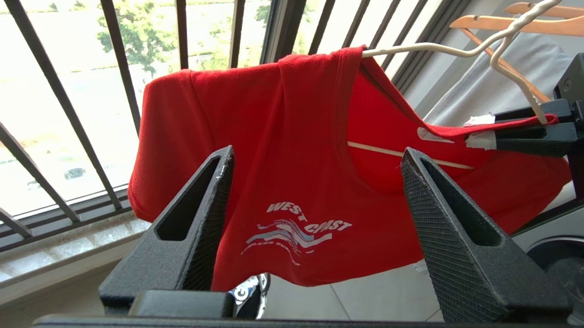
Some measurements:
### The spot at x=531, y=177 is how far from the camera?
Looks like 27.3 cm.

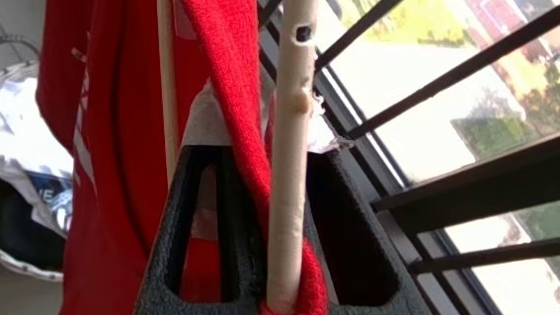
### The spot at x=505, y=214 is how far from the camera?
Looks like 94.2 cm.

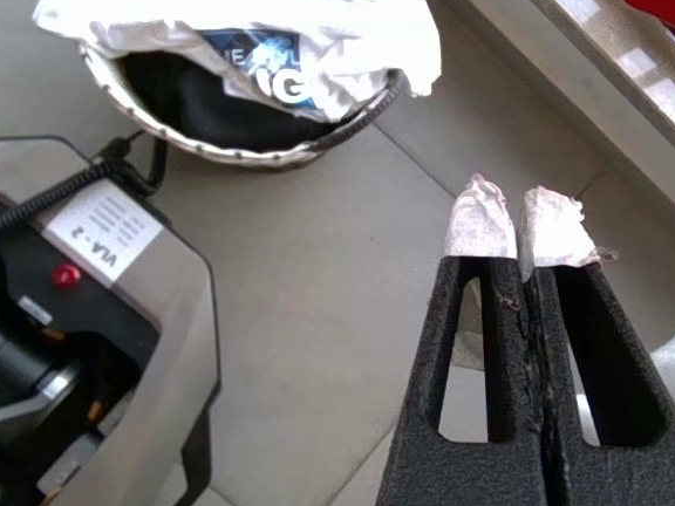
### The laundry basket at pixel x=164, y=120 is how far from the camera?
Looks like 95.1 cm.

